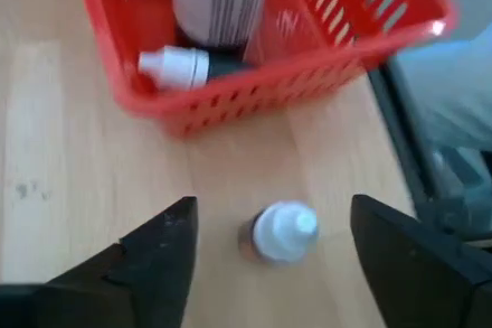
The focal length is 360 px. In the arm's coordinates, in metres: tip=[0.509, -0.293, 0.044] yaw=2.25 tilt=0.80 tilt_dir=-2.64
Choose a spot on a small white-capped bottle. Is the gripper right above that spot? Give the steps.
Small white-capped bottle: at (281, 233)
Where the gripper would land: (272, 207)
Offset right in the picture ≈ 0.000 m
Offset up in the picture ≈ -0.009 m
Picture right, in the arm's axes = (cos(yaw), sin(yaw)) = (cos(2.25), sin(2.25)) = (-0.628, 0.778)
Picture up, in the arm's axes = (-sin(yaw), cos(yaw)) = (-0.778, -0.628)
Move = offset right * picture right + offset up * picture up = 0.000 * (-0.628, 0.778) + (-0.009) * (-0.778, -0.628) = (0.007, 0.006) m
New position = tip + move = (0.509, -0.293) + (0.007, 0.006) = (0.516, -0.287) m
Length of the move = sqrt(0.007^2 + 0.006^2) = 0.009 m
Lined up (within 0.02 m)? 0.009 < 0.02, so yes
